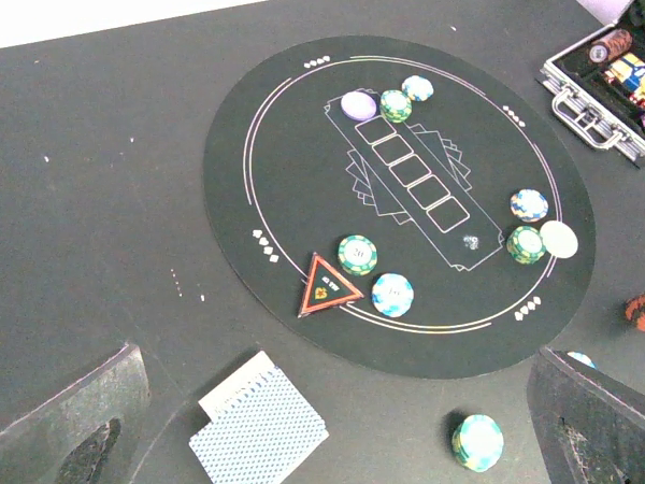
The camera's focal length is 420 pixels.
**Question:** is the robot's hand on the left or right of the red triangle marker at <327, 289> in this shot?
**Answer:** right

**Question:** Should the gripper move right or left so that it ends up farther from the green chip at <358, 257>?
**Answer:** left

